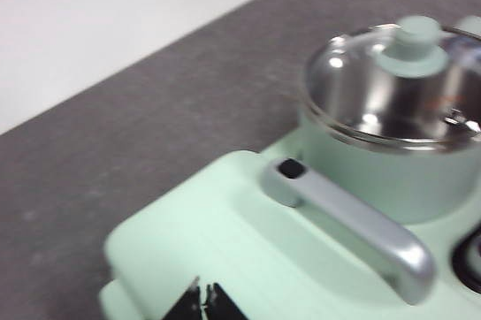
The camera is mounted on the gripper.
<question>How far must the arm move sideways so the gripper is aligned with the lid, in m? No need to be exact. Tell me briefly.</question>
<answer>Should be 0.15 metres right.</answer>
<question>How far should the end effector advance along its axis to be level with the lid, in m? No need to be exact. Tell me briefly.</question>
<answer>Close to 0.23 metres.</answer>
